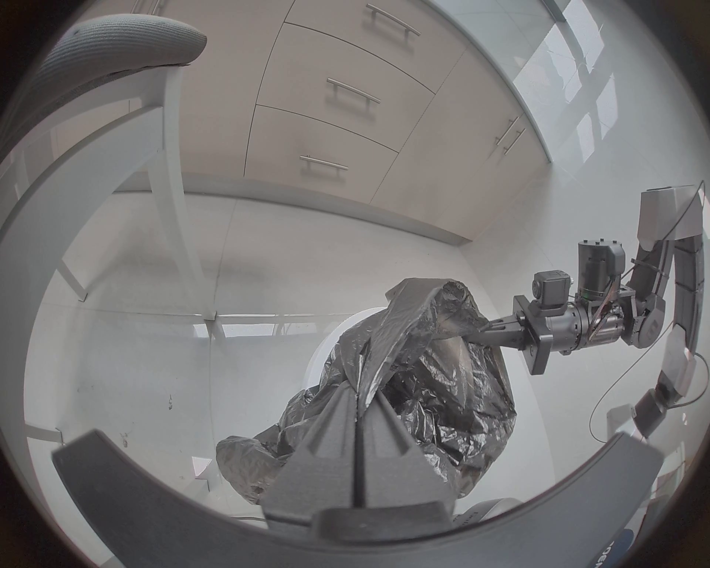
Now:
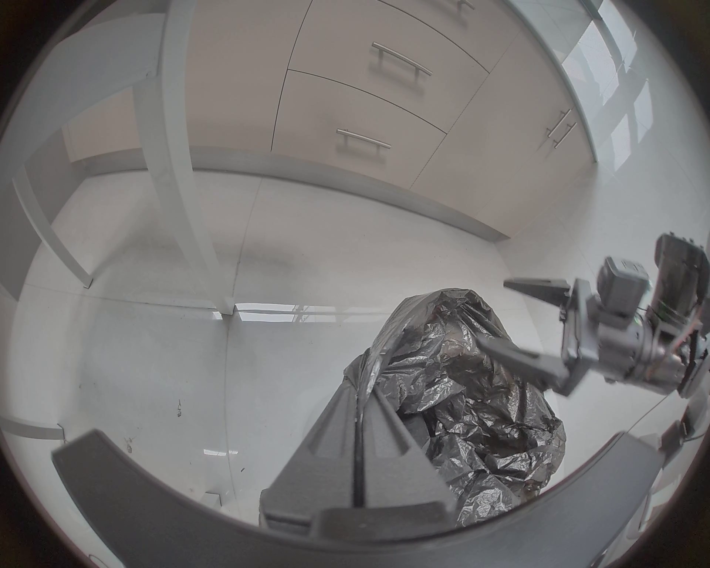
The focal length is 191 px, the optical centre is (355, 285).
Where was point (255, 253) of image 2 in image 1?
[233, 268]
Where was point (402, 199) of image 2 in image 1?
[365, 212]
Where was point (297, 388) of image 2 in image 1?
[273, 381]
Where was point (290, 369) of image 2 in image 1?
[266, 365]
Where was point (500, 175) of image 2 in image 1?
[453, 184]
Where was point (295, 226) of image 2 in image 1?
[267, 243]
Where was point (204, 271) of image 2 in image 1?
[193, 281]
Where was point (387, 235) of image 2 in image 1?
[351, 246]
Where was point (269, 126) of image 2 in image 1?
[241, 154]
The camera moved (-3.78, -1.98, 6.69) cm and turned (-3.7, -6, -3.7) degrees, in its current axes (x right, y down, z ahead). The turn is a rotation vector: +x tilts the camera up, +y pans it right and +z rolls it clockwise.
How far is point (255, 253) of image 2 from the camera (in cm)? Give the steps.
Match in image 1: (233, 268)
Lens distortion: too large to triangulate
Depth ≈ 39.9 cm
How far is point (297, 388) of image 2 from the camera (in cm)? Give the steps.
Match in image 1: (273, 381)
Lens distortion: too large to triangulate
Depth ≈ 30.3 cm
